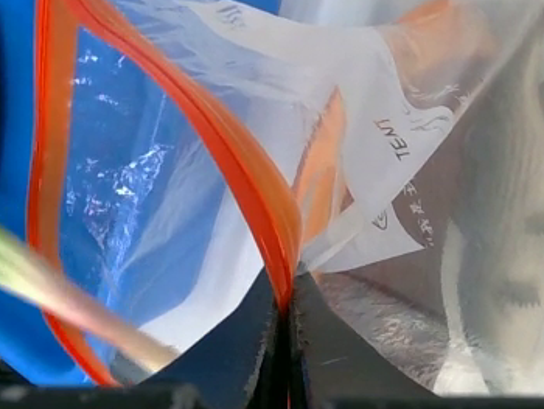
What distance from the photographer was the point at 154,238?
361mm

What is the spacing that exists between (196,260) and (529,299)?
225mm

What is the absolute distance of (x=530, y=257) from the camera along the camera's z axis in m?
0.35

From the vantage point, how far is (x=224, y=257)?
0.45 meters

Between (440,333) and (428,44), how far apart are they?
0.567ft

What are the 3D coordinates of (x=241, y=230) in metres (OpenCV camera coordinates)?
(-0.023, 0.015, 0.441)

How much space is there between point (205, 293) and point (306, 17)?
0.688 ft

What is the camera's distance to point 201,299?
0.46 m

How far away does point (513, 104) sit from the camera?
349 millimetres

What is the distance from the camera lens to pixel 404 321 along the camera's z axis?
15.00 inches

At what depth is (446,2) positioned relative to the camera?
363 millimetres

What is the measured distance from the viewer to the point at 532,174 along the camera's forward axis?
347 millimetres

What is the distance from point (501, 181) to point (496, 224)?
0.03 m

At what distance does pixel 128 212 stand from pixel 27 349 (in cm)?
13.9

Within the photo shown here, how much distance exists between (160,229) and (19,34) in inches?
11.55

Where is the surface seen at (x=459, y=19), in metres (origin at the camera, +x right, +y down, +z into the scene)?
(0.108, -0.110, 0.357)

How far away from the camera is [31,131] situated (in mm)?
544

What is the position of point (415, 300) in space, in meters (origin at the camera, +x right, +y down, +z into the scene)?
(0.089, 0.058, 0.382)
